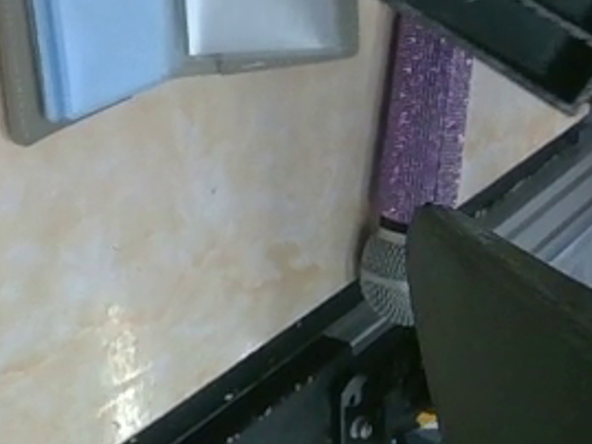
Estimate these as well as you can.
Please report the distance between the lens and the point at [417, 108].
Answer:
Approximately 50.9 cm
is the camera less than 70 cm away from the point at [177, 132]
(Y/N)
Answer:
Y
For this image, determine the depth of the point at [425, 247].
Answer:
Approximately 14.3 cm
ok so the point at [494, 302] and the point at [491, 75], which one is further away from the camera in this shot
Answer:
The point at [491, 75]
